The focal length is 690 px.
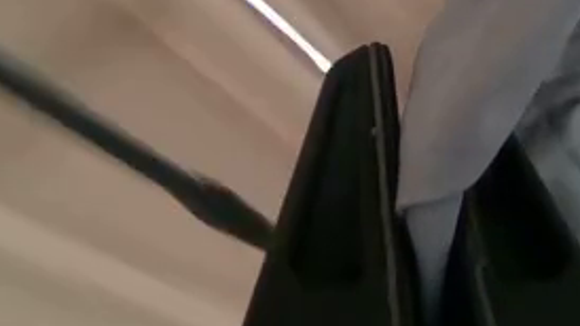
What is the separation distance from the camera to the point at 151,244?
101.0 cm

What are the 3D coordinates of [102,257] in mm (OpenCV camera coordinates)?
(-256, 127, 985)

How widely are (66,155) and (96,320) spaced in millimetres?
341

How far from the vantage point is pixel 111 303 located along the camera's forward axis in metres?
1.068

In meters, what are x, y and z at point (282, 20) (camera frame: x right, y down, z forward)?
(-0.009, -0.168, 0.795)

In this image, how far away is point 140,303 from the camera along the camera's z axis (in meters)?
1.097

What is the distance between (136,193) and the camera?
3.078 feet

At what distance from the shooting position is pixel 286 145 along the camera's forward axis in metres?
0.971

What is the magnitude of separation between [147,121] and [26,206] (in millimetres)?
188

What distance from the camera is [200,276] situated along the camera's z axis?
1099 mm

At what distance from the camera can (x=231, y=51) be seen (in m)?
0.817

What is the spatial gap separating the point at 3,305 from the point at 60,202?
20.9cm

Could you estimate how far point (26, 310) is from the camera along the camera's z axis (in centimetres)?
102.3

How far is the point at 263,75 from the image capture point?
85.3cm

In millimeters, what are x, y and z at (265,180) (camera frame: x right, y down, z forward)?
(-33, 23, 980)
